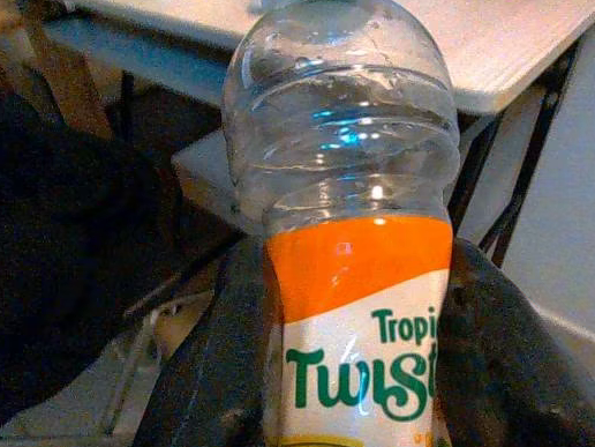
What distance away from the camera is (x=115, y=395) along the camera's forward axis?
662 millimetres

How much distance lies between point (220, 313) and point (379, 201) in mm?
33

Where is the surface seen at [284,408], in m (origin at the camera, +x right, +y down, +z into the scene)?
(-0.002, 0.030, 0.077)

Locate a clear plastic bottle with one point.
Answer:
(347,282)

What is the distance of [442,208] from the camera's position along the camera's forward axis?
0.278ft

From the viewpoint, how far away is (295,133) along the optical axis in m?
0.086

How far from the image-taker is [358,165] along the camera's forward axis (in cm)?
8.3

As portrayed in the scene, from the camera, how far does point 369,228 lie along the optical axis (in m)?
0.077

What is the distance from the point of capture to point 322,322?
0.077m

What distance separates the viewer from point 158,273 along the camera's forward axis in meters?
0.595

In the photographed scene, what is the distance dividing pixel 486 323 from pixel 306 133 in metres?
0.045

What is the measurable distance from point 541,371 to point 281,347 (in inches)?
1.53

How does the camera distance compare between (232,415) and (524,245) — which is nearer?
(232,415)

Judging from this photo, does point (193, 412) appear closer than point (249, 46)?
Yes

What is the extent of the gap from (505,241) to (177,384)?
81.0 cm

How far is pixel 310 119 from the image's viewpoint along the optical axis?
8.6cm

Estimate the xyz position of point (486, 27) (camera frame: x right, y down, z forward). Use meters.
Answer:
(0.149, -0.155, 0.360)

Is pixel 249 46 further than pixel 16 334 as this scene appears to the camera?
No
